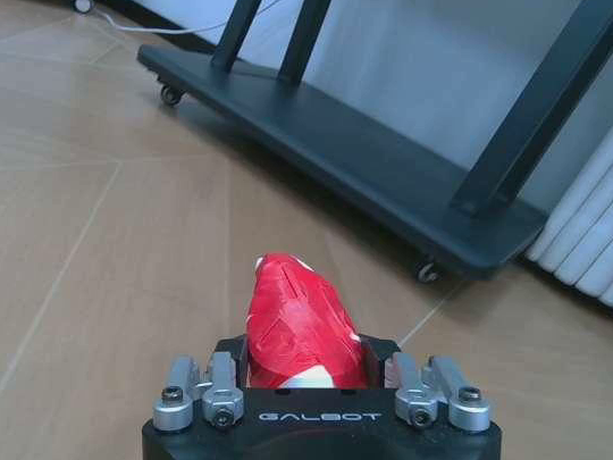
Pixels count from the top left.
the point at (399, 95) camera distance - 101 cm.
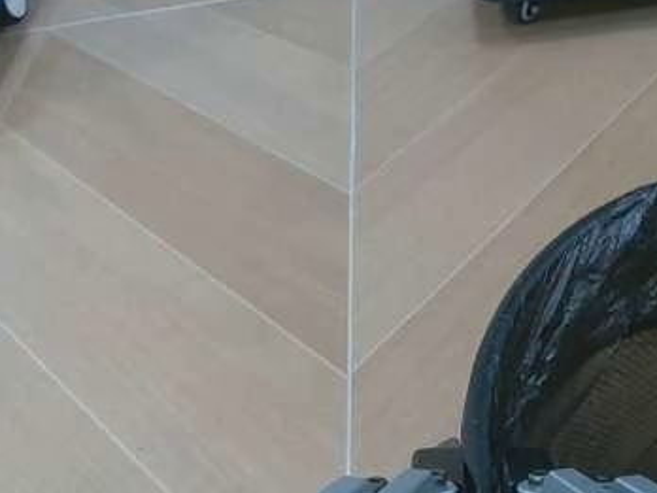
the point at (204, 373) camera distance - 58 cm.
